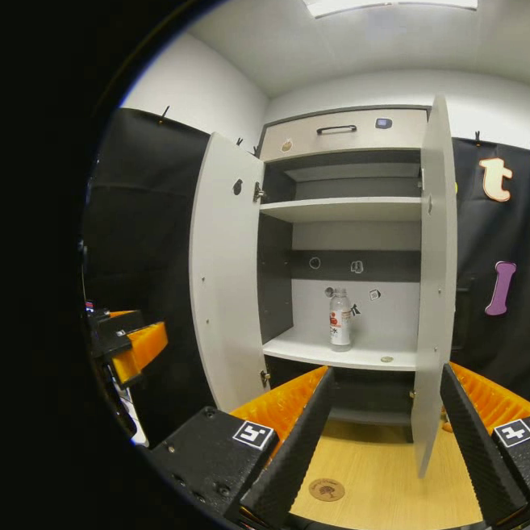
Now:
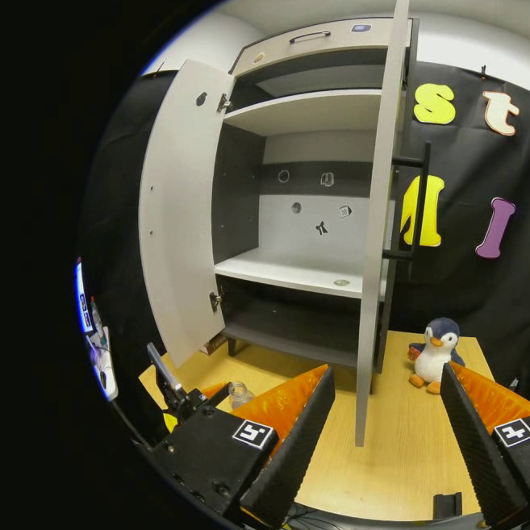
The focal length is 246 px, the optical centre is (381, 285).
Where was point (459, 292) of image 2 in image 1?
[475, 349]
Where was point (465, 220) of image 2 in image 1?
[474, 287]
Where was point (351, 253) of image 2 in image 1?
[388, 332]
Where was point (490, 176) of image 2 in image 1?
[491, 243]
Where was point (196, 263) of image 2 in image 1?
[247, 346]
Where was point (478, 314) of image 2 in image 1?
[493, 363]
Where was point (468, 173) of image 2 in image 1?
[473, 246]
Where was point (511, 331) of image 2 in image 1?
[522, 373]
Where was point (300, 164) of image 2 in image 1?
[329, 251]
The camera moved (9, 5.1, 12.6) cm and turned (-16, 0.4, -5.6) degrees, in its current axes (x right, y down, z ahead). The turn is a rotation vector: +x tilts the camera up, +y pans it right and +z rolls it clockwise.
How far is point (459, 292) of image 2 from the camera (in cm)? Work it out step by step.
Same point in image 1: (475, 349)
Lens distortion: too large to triangulate
Estimated depth ~ 104.2 cm
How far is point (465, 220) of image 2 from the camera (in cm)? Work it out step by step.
Same point in image 1: (474, 287)
Lens distortion: too large to triangulate
Estimated depth ~ 92.1 cm
